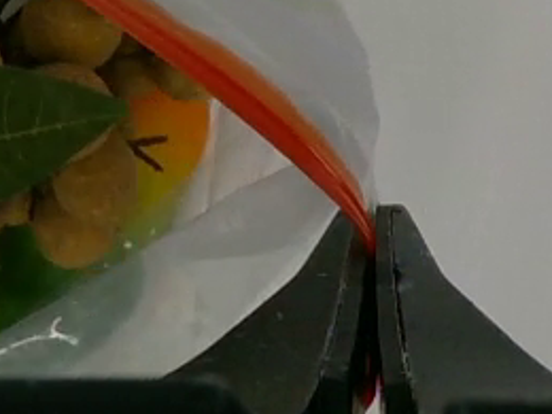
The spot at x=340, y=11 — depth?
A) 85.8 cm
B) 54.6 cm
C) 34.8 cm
C) 34.8 cm
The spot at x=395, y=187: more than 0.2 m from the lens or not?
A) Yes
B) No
A) Yes
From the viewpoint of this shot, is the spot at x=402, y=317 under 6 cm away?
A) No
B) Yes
A) No
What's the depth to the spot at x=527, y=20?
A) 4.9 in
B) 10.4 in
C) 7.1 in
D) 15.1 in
D) 15.1 in
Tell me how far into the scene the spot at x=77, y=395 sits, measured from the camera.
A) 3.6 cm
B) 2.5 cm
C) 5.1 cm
A) 3.6 cm
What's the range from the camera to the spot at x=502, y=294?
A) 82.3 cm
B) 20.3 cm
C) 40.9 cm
C) 40.9 cm
